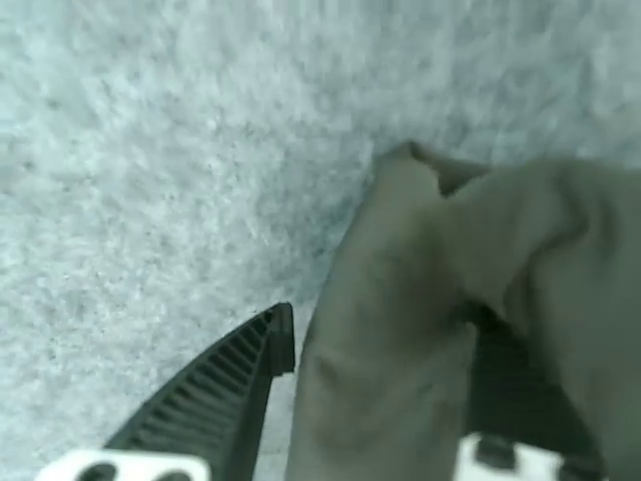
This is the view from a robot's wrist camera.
### Need the farther of the spot at pixel 281,317 and the spot at pixel 206,419 from the camera. Tell me briefly.
That would be the spot at pixel 281,317.

### what depth is the spot at pixel 201,424 at
(Unit: mm) Tell me briefly.
86 millimetres or so.

### dist the spot at pixel 206,419 to the spot at pixel 281,317 in mm? Tell me briefly.
My estimate is 40 millimetres.

